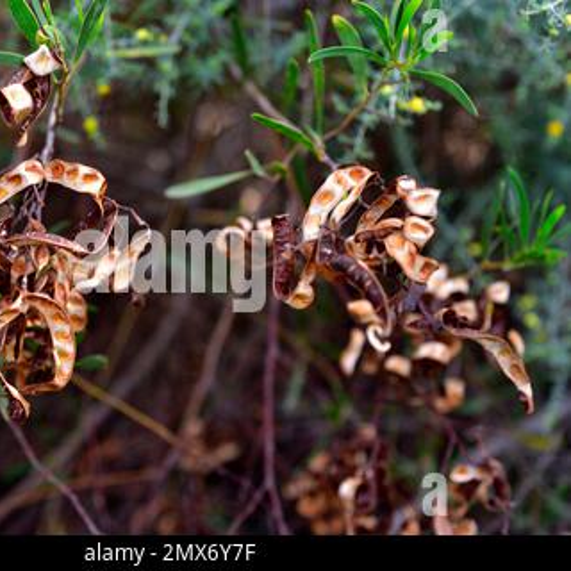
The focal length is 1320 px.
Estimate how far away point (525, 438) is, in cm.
66.8
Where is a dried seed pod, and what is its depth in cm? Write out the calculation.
Position in the image: (496, 352)
Opposite edges: (445, 309), (534, 404)
Size in pixels = sqrt((534 - 445)**2 + (404 - 309)**2) = 130 px
Real size ~ 4.6 cm
Distance from the camera = focal length * real size / size in pixels = 1320 * 4.6 / 130 = 46.7 cm
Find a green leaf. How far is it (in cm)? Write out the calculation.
Position in the image: (316, 72)
Opposite edges: (309, 11), (322, 131)
Size in pixels = sqrt((322 - 309)**2 + (131 - 11)**2) = 121 px
Real size ~ 4.6 cm
Distance from the camera = focal length * real size / size in pixels = 1320 * 4.6 / 121 = 50.2 cm
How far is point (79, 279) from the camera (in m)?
0.454
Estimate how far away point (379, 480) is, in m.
0.551
